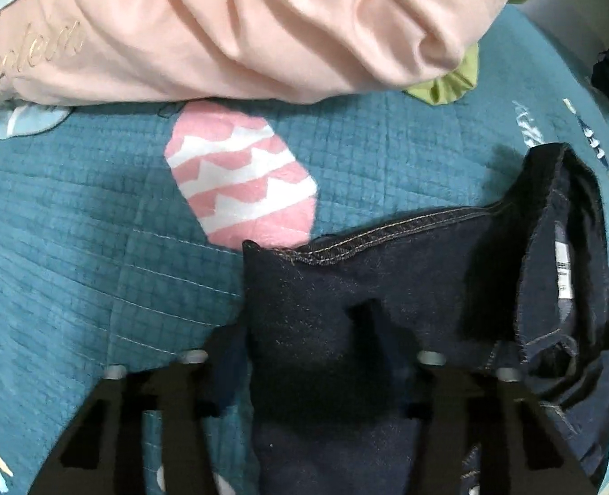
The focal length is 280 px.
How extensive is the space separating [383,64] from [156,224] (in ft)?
0.402

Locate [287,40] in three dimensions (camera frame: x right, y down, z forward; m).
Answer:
(-0.007, -0.078, 0.081)

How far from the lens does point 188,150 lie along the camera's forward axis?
0.127m

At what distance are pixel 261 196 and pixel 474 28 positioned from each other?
124mm

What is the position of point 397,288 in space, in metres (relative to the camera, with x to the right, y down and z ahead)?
(0.041, 0.019, 0.116)

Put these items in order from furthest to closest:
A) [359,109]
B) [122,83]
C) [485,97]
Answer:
[485,97] > [359,109] > [122,83]

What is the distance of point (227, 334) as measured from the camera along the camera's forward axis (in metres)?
0.088

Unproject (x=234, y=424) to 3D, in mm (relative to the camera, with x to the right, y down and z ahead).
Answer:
(-32, 80, 102)

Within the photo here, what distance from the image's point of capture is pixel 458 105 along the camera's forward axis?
0.166 m

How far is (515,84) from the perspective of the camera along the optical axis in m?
0.198

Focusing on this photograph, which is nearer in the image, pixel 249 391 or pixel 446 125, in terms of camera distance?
pixel 249 391

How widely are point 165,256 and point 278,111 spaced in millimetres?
98

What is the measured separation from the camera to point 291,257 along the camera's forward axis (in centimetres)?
10.9

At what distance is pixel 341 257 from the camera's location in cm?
11.3

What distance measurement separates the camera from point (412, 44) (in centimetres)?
7.5

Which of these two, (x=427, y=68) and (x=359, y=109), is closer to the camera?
(x=427, y=68)

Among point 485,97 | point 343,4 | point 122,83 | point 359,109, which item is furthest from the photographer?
point 485,97

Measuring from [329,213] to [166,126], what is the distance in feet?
0.335

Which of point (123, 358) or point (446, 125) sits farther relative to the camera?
point (446, 125)

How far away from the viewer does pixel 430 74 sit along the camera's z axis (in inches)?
3.47

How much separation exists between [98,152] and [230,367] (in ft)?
0.458

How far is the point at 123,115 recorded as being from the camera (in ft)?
0.412

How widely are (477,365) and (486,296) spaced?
3.9 cm
